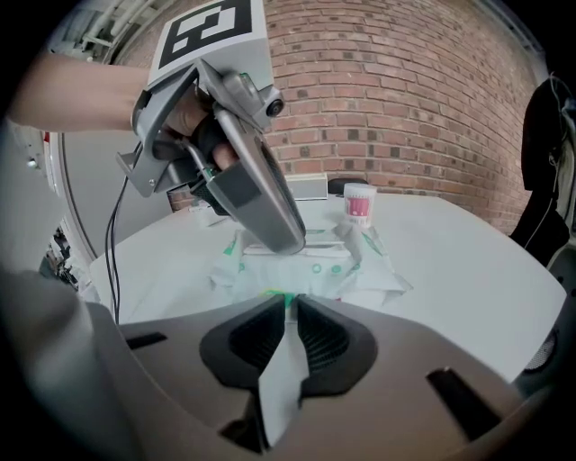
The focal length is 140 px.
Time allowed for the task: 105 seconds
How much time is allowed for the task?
The task is allowed 105 seconds.
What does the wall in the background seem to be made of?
The wall seems to be made of bricks.
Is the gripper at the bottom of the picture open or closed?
Closed, or nearly so
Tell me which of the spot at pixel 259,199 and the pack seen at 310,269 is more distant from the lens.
the pack seen at 310,269
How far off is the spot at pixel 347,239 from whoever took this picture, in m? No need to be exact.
0.14 meters
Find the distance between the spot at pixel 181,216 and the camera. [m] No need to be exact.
0.46 meters
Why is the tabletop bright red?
It isn't red; it's white.
